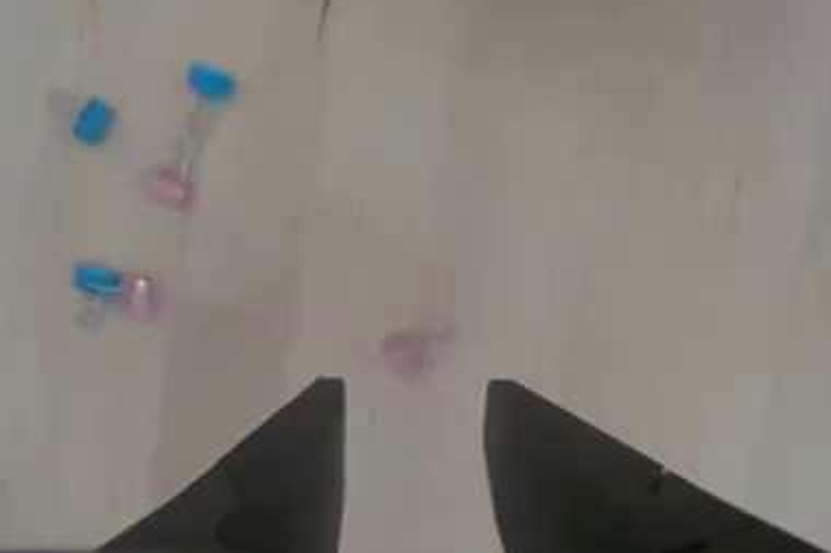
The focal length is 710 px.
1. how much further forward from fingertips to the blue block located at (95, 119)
About 17.4 cm
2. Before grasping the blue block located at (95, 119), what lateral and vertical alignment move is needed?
10.5 cm to the left; 3.2 cm up
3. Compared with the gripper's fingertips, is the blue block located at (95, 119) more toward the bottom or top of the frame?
Top
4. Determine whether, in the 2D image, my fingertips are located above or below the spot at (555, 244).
Below
